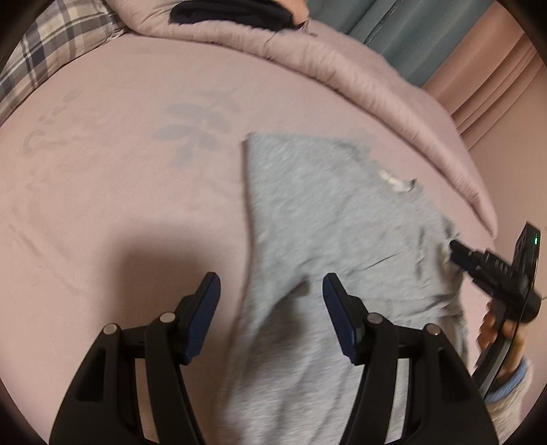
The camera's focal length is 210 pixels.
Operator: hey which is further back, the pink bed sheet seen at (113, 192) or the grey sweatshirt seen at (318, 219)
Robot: The grey sweatshirt
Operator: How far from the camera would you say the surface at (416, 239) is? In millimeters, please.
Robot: 239 millimeters
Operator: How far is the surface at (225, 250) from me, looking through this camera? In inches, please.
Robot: 6.1 inches
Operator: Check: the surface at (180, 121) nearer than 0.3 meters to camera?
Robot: Yes
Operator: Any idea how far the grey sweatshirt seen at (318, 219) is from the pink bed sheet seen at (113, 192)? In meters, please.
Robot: 0.180 meters
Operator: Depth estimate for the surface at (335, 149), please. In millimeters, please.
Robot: 264 millimeters
